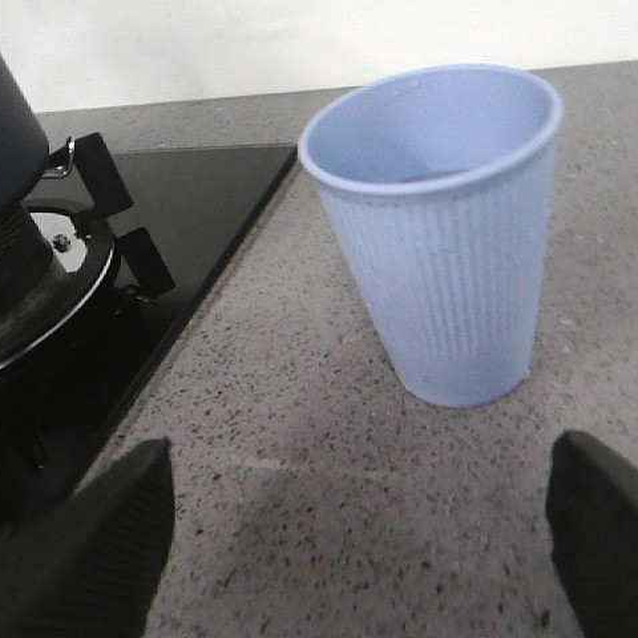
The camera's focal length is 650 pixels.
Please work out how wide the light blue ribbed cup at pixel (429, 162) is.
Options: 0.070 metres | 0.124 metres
0.070 metres
